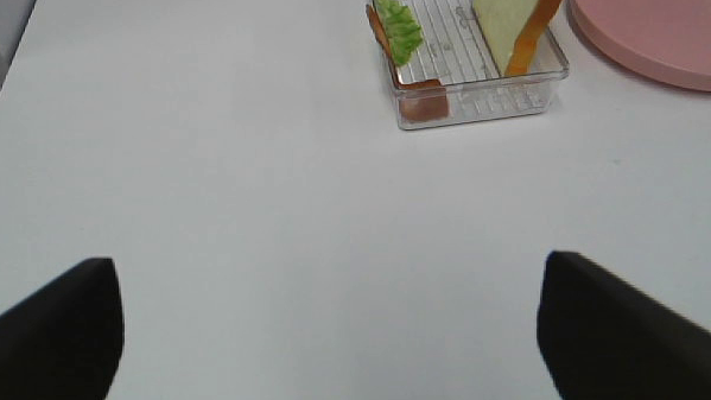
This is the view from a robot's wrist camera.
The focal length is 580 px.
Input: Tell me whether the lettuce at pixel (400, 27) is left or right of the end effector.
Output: right
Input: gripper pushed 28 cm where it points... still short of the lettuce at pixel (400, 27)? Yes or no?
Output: yes
